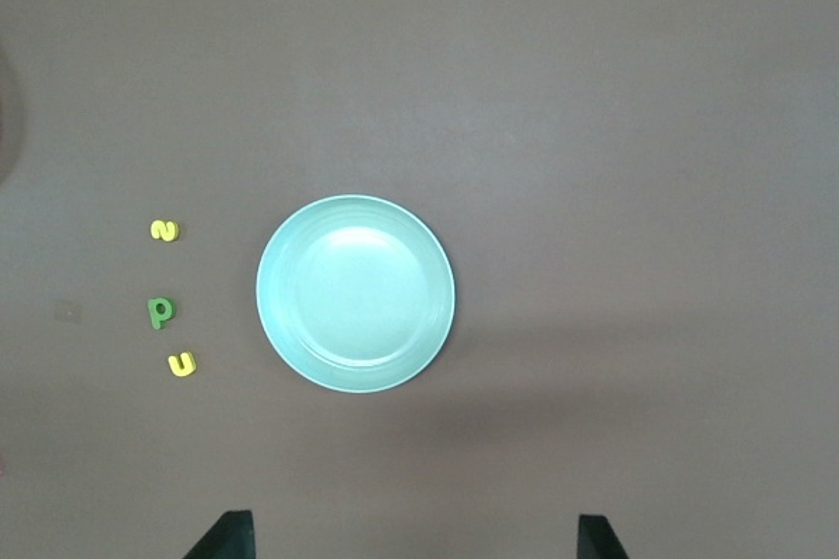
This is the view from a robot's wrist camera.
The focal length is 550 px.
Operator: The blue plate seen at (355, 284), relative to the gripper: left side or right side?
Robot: Left
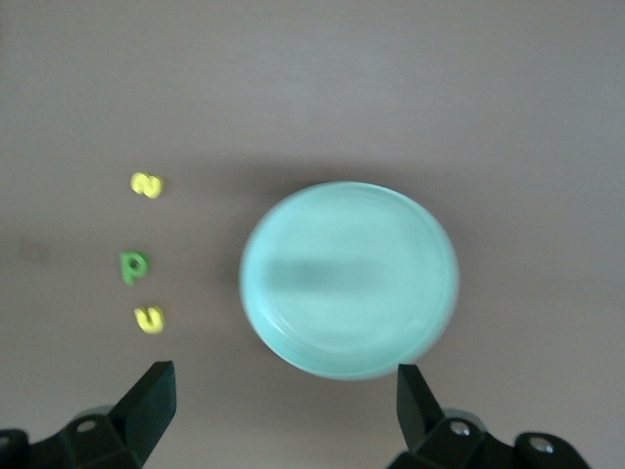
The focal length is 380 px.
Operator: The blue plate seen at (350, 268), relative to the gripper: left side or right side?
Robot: Right
